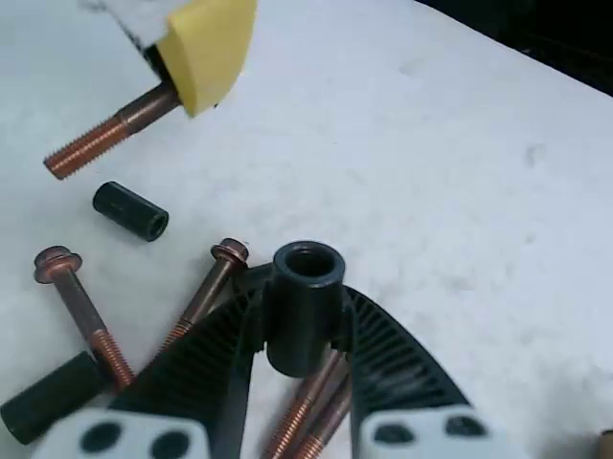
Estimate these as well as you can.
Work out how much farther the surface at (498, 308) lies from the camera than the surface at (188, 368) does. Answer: Depth difference is 5.6 in.
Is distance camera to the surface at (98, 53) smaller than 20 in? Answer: Yep.
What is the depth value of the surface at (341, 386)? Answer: Around 7.5 in.
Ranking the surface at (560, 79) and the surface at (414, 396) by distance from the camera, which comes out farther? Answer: The surface at (560, 79) is farther.
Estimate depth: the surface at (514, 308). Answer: 9.4 in from the camera.
